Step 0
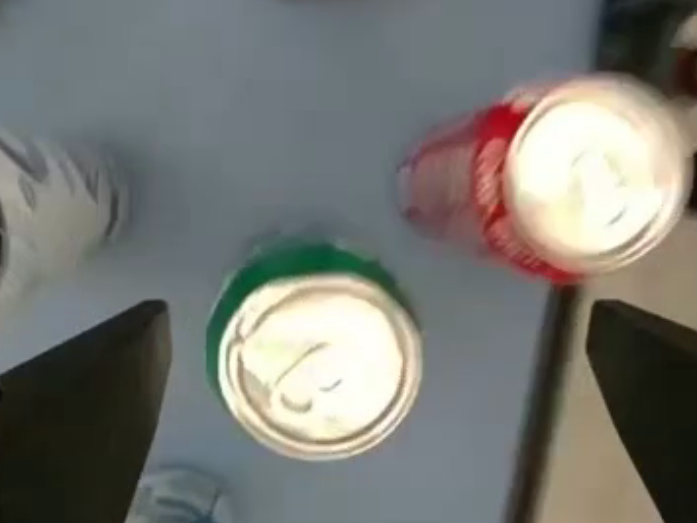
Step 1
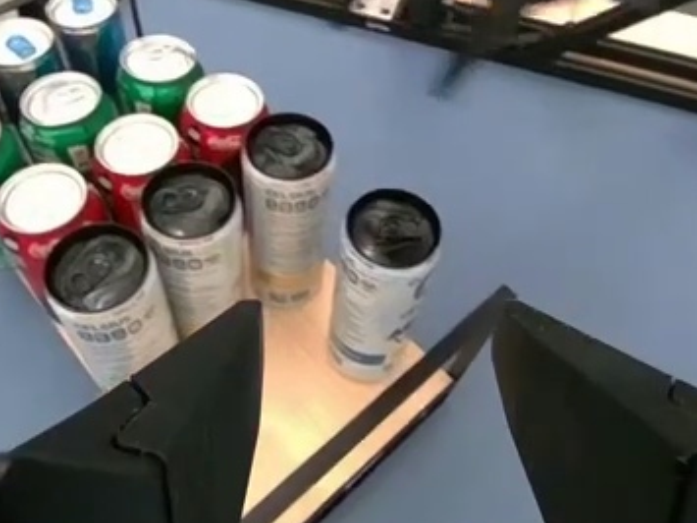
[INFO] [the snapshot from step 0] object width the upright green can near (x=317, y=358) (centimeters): 6.0
